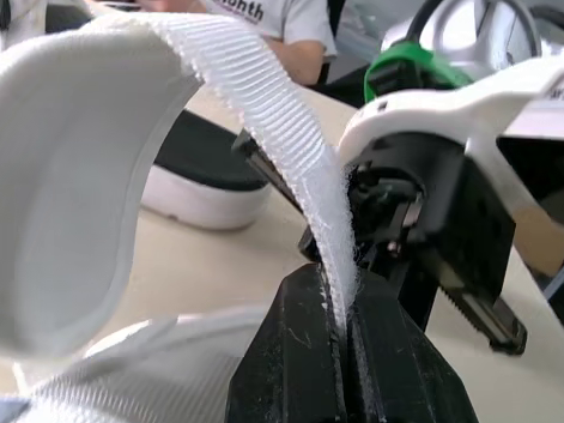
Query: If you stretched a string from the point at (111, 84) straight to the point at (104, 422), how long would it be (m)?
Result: 0.056 m.
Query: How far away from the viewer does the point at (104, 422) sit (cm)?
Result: 6.8 cm.
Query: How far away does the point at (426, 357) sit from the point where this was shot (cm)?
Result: 6.5 cm.
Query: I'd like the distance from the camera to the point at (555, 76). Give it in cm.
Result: 12.2 cm.
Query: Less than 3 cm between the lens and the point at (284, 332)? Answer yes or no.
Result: No.
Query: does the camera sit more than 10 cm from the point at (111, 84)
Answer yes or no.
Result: No.
